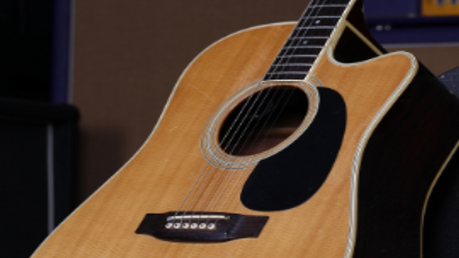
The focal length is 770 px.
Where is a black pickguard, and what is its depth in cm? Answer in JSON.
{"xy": [299, 160], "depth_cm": 83.5}
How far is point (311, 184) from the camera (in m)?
0.805
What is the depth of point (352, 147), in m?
0.816
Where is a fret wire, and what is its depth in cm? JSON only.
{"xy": [294, 64], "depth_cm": 96.3}
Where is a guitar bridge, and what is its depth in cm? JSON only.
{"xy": [201, 227], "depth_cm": 80.3}
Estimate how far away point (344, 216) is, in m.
0.760
